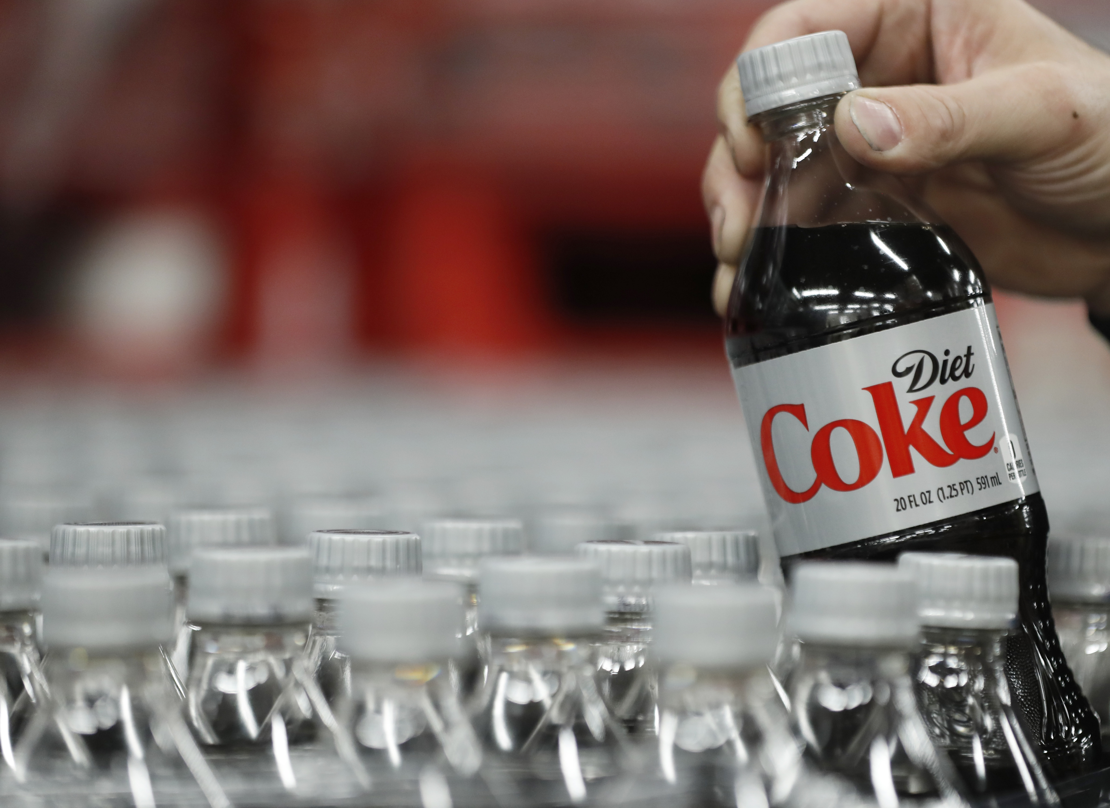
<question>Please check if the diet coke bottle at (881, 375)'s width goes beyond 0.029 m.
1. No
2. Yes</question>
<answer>2</answer>
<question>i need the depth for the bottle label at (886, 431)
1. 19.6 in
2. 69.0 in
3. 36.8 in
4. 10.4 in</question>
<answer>1</answer>
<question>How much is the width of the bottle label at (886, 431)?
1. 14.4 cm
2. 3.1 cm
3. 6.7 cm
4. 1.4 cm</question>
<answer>3</answer>
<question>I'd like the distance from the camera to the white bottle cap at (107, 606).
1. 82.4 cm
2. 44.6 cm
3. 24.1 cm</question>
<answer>2</answer>
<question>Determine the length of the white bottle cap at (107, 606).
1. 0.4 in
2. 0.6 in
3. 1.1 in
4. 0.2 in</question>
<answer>3</answer>
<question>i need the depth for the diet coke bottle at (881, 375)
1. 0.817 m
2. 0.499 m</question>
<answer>2</answer>
